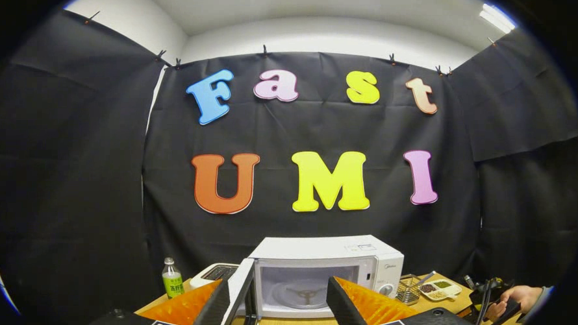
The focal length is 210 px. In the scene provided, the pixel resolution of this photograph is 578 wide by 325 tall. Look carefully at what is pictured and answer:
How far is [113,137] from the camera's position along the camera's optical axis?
662mm

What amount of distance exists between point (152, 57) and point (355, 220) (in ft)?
4.723

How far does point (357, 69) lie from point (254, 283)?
1.232m

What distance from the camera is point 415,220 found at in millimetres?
792

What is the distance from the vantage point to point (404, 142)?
909mm

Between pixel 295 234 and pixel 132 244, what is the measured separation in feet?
2.427

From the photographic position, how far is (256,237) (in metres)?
0.796

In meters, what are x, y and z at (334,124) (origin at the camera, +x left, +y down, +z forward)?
(-0.211, -0.208, 0.948)

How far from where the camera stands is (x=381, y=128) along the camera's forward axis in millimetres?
940

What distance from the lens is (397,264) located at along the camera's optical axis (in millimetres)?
399

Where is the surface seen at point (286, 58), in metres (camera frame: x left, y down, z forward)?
(0.012, -0.680, 1.055)

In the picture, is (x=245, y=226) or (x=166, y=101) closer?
(x=245, y=226)

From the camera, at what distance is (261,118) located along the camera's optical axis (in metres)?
0.951

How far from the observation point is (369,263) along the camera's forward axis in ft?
1.388

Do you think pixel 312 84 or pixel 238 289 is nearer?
pixel 238 289

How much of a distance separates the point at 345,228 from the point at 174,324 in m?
0.843

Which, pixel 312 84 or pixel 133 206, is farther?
pixel 312 84
